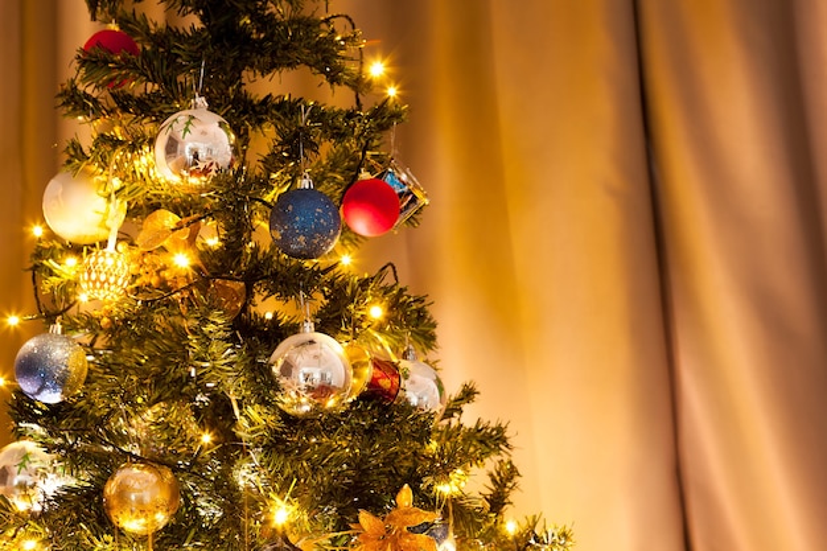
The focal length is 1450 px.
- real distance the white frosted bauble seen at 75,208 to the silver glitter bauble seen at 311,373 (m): 0.281
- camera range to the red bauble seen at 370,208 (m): 1.213
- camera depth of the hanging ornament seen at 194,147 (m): 1.153
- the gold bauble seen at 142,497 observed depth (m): 1.118
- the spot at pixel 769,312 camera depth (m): 1.533
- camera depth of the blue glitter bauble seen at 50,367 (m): 1.179
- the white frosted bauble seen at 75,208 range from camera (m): 1.254
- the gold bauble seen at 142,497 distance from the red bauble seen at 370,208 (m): 0.301
